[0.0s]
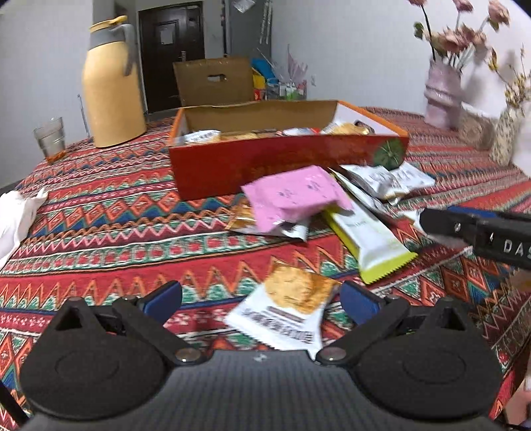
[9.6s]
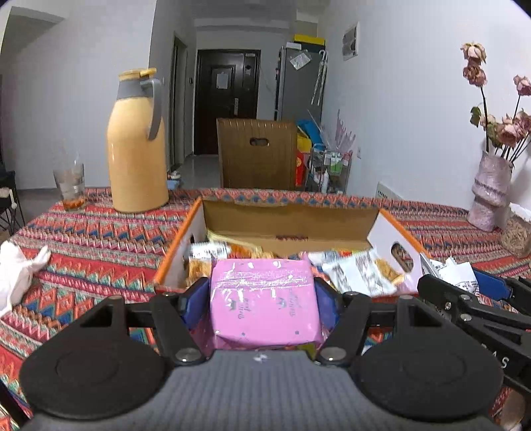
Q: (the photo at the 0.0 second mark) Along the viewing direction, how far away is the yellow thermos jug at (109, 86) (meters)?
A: Approximately 0.401 m.
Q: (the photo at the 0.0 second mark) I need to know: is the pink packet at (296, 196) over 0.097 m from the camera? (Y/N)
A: Y.
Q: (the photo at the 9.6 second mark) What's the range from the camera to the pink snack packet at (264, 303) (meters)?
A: Close to 0.125 m.
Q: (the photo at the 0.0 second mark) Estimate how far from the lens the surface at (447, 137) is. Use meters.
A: Depth: 0.562 m.
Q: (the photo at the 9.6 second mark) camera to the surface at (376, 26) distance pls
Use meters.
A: It's about 1.258 m away.
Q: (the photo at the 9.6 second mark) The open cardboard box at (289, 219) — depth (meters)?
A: It's about 0.420 m away.
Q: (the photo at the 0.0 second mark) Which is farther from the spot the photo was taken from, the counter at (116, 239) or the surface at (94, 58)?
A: Farther: the surface at (94, 58)
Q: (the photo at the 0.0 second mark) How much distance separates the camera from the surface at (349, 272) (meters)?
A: Roughly 0.196 m from the viewpoint.
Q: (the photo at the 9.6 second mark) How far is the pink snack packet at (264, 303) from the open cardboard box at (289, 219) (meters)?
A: Just about 0.302 m.
